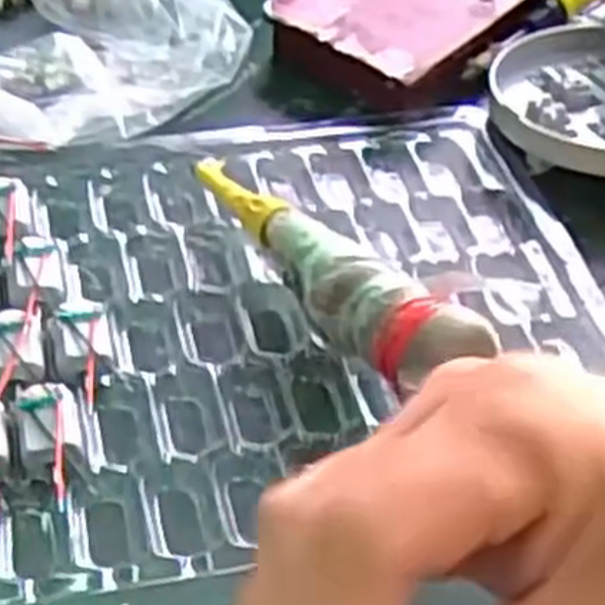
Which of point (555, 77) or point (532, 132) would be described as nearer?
point (532, 132)

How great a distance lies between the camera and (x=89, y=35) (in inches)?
19.68

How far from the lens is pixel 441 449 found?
209mm

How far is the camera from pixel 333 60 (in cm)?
48.9

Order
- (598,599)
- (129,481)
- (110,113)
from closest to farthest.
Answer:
(598,599) < (129,481) < (110,113)

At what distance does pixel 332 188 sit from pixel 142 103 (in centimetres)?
9.7

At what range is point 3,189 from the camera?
0.411 metres

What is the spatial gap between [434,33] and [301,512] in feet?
1.071

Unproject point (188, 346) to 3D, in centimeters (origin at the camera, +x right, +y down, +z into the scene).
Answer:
(-4.1, 1.6, 38.1)

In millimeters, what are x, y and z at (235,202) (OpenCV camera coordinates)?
(-26, -38, 411)

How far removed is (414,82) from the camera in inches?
18.73

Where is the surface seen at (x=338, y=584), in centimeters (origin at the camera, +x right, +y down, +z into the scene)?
(0.6, 5.1, 19.8)

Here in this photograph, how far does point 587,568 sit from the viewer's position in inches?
8.34

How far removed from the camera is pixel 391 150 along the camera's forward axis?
1.508ft

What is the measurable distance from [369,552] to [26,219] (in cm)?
25.1

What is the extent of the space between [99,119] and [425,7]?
16.4 centimetres

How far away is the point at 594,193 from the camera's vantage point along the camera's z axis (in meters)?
0.450

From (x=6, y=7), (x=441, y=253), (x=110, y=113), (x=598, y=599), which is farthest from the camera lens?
(x=6, y=7)

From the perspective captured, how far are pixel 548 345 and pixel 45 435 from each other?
18.1 centimetres

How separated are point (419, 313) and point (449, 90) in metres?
0.179

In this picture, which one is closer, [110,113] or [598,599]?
[598,599]

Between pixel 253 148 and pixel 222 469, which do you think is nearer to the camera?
pixel 222 469

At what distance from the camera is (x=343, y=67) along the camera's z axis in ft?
1.600
